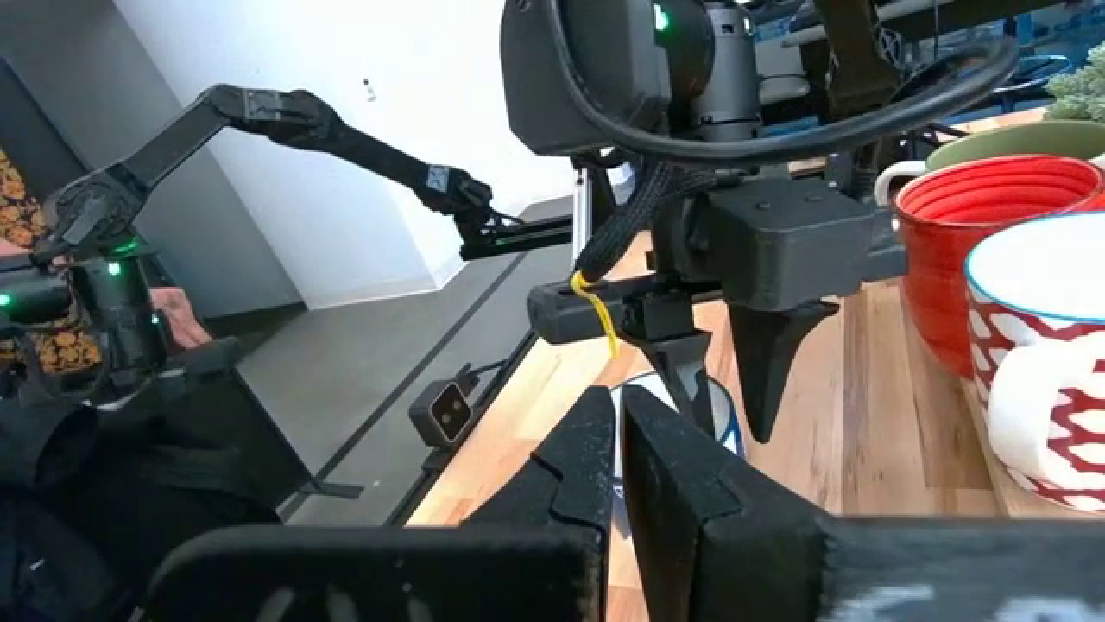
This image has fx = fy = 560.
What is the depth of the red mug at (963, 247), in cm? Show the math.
Physical size ≈ 10.4 cm
Endpoints: (912, 314), (1034, 155)
Size in the image = √((1034 − 912)² + (314 − 155)²) = 200 px
Depth = focal length × physical size ÷ size in the image = 560 × 10.4 ÷ 200 = 29.1 cm
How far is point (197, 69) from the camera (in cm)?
324.8
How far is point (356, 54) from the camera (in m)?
3.023
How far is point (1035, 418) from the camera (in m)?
0.191
